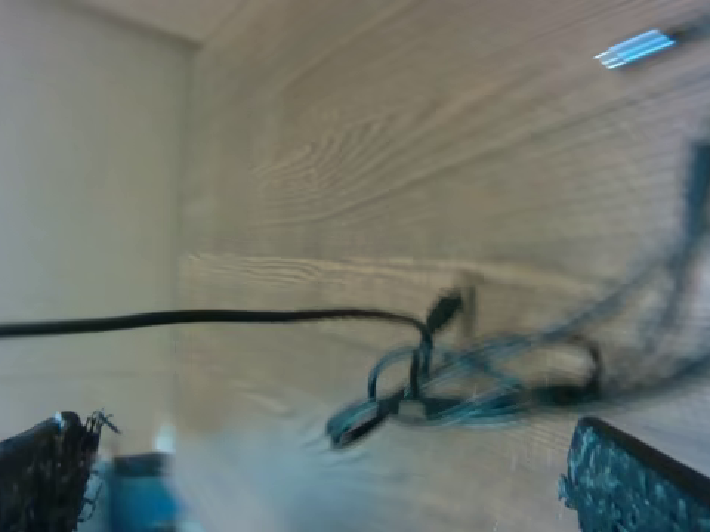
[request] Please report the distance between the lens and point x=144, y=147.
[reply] Close to 84.7 cm.
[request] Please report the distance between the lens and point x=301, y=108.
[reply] Close to 53.1 cm.
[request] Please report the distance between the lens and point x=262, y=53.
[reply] Close to 62.3 cm.
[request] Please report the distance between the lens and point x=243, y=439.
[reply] Close to 61.1 cm.
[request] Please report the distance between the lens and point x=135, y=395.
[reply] Close to 85.1 cm.
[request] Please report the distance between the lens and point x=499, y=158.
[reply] Close to 31.1 cm.
